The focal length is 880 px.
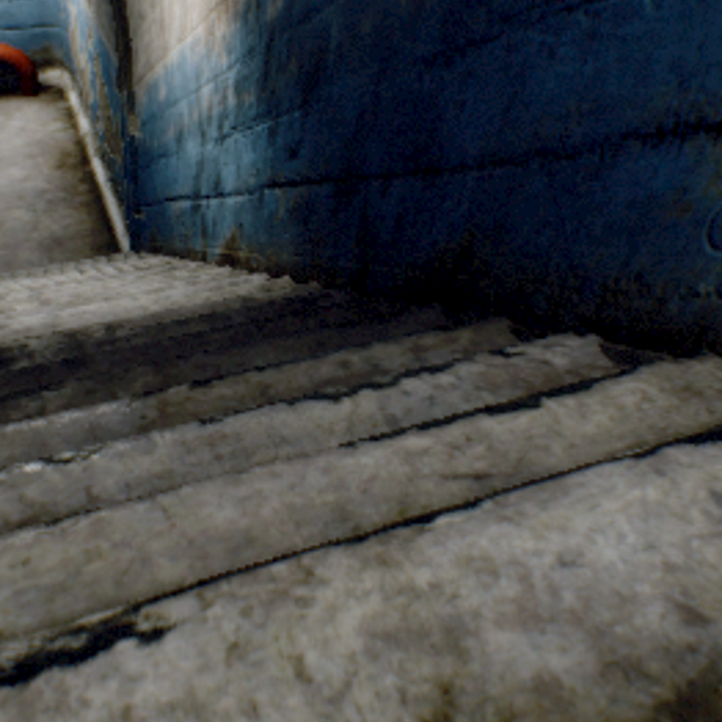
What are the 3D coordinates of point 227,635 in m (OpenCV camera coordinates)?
(-0.12, 0.24, 0.84)

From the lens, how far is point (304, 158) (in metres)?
2.98

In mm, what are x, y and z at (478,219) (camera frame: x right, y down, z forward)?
(265, -339, 2029)

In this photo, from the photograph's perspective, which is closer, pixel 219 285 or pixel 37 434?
pixel 37 434

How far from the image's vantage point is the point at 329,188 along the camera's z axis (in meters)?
2.83

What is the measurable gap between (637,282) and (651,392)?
284mm

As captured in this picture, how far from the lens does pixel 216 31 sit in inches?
143

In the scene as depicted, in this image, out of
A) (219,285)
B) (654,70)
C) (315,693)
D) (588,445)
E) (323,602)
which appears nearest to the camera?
(315,693)

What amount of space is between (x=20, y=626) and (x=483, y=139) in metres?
1.38

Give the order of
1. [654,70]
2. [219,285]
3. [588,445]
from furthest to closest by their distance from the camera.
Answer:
[219,285] → [654,70] → [588,445]

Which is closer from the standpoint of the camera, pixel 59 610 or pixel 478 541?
pixel 478 541

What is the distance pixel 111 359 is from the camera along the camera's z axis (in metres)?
2.26

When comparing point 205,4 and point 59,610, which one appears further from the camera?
point 205,4

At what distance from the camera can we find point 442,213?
7.15 ft

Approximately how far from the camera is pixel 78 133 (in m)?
8.21

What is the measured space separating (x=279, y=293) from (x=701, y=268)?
6.00 feet

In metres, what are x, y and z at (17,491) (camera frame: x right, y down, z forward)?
(-0.52, 0.19, 1.33)

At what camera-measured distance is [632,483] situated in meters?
1.02

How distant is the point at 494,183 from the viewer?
1.93 metres

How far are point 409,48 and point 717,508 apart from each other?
1490 millimetres

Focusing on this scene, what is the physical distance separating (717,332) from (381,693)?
901mm

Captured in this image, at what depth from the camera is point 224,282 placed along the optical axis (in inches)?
143

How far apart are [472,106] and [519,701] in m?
1.41
